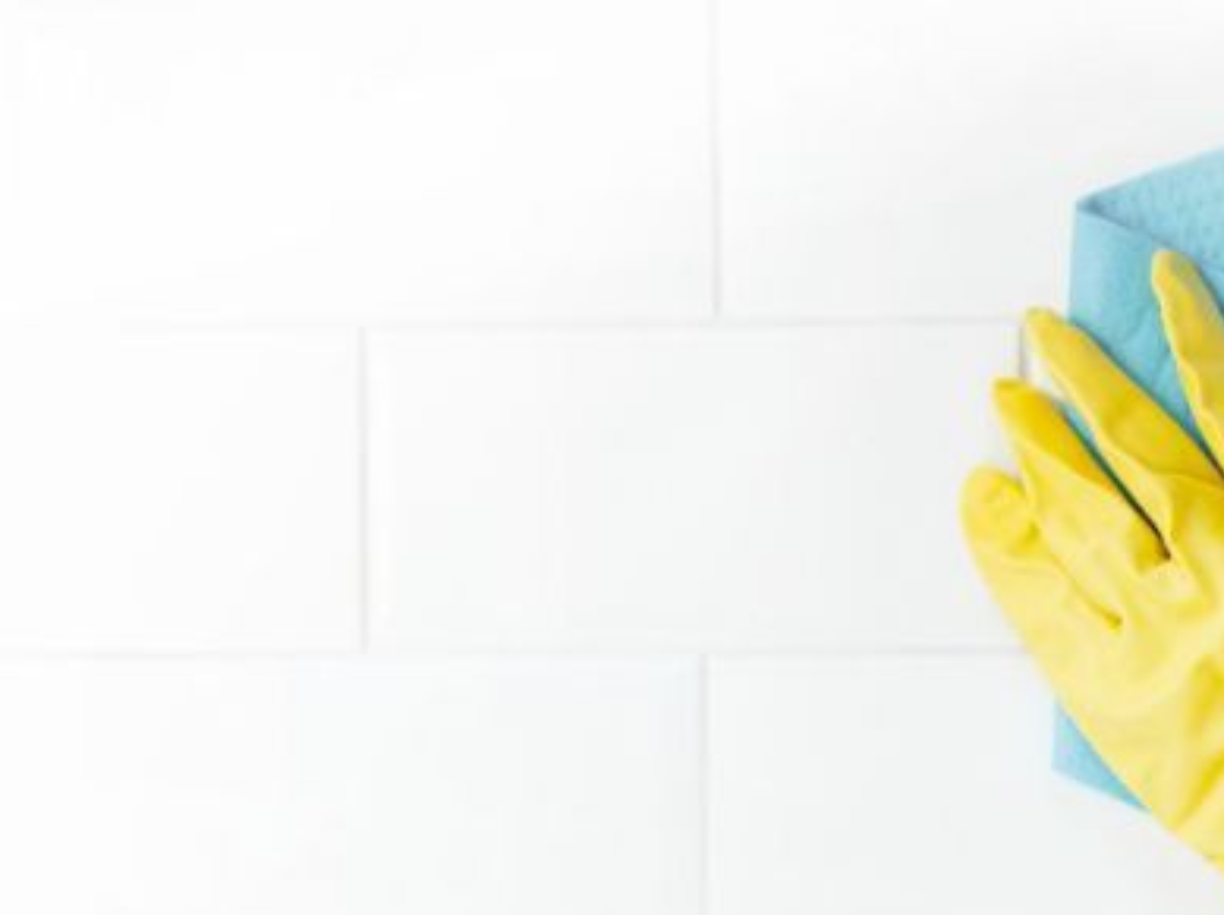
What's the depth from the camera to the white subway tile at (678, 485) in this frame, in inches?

41.0 in

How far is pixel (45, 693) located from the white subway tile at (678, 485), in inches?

7.8 in

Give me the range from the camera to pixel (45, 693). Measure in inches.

41.2 in

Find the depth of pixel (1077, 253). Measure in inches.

40.2 in

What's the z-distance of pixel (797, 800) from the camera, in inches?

41.1 in

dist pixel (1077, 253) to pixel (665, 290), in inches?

4.8 in

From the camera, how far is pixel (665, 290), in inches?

40.9 in

